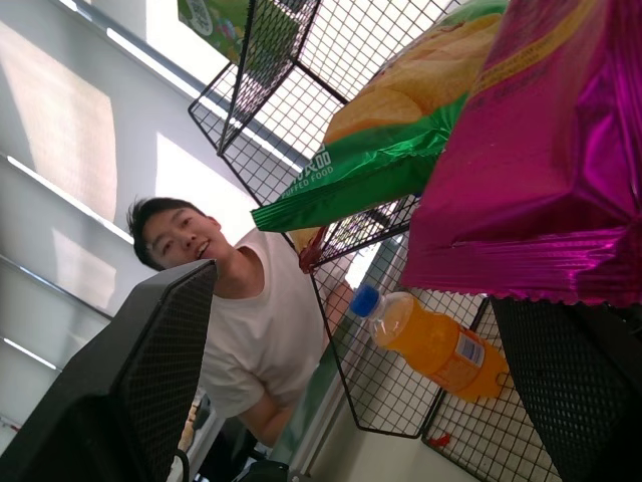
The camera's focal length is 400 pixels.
the point at x=530, y=48 camera depth ... 0.096 meters
range to the point at x=158, y=230 ... 0.830 meters
the point at x=259, y=27 distance from viewpoint ... 0.231 meters
